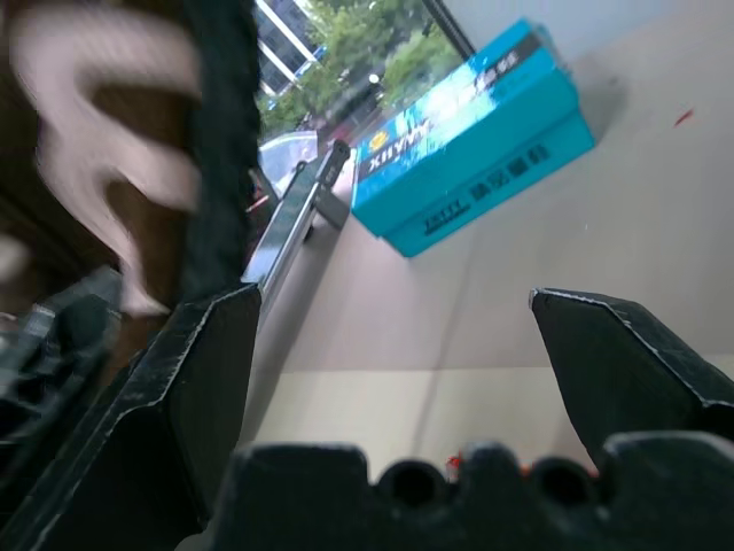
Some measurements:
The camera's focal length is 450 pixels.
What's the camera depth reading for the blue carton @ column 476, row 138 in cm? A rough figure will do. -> 40
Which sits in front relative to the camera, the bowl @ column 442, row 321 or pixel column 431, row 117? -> Bowl not visible.
